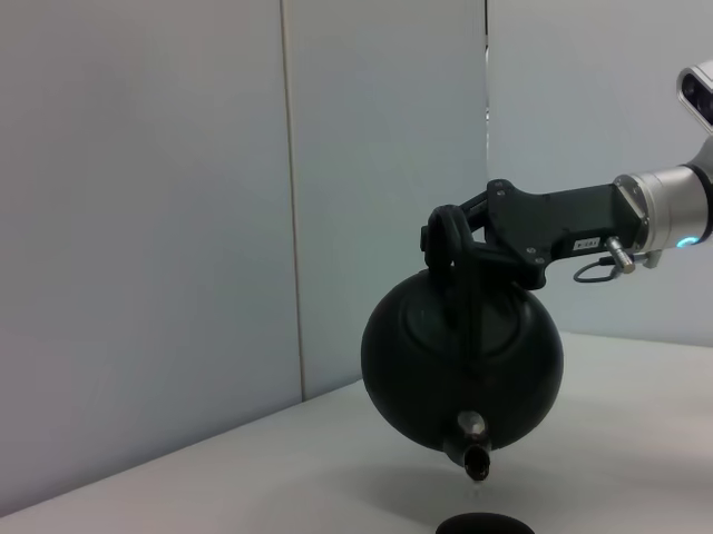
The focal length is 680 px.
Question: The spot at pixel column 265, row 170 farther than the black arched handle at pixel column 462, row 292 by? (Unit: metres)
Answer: 0.245

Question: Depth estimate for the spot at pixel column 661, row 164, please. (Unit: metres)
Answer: 0.817

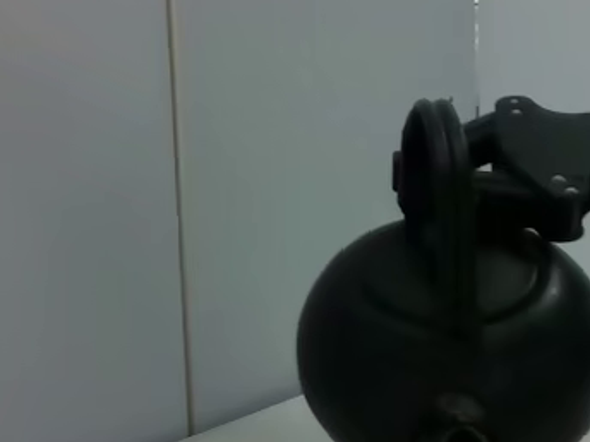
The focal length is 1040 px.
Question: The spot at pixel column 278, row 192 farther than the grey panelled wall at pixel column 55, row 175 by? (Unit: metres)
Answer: 0.157

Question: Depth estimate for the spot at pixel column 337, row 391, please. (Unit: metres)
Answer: 0.397

